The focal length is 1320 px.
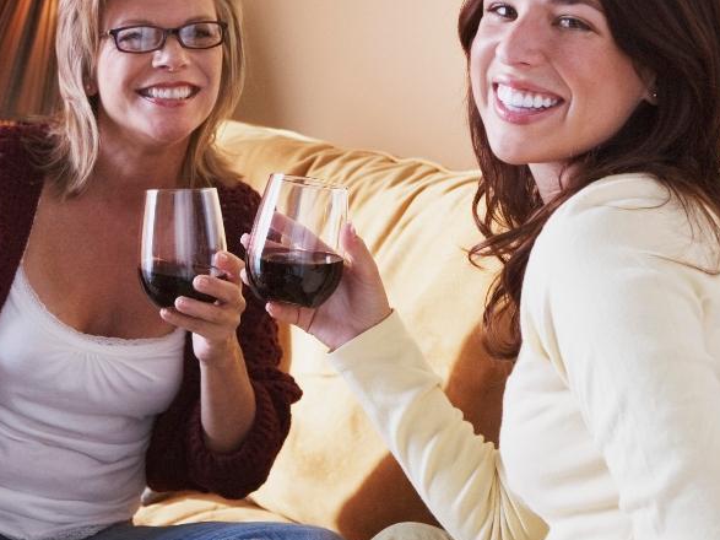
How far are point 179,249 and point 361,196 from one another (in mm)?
889

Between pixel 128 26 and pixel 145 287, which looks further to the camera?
pixel 128 26

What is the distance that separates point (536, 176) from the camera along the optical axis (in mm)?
1209

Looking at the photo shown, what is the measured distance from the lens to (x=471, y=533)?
125cm

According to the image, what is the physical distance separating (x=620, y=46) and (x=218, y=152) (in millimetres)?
859

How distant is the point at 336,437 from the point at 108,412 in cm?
39

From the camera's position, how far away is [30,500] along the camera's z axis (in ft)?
5.15

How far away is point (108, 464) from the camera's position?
164cm

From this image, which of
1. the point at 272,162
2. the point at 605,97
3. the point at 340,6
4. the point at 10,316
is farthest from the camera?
the point at 340,6

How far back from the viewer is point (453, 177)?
2.02m

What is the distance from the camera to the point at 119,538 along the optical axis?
63.8 inches

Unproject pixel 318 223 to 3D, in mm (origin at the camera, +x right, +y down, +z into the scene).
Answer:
(-37, -41, 1185)

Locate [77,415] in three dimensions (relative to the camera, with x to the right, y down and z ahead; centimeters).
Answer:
(-35, 18, 160)

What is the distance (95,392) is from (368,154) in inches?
32.2

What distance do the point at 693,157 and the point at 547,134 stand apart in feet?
0.39

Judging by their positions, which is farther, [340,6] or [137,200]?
[340,6]

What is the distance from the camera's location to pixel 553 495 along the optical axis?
1.08 metres

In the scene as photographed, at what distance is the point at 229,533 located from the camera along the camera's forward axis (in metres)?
1.58

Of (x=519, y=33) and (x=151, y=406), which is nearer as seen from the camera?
(x=519, y=33)

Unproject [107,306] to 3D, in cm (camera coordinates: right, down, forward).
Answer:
(-32, 5, 165)

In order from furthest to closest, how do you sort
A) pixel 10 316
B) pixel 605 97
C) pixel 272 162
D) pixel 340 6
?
pixel 340 6, pixel 272 162, pixel 10 316, pixel 605 97

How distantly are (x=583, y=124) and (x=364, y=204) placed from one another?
990 millimetres

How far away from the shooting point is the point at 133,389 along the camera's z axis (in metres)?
1.61
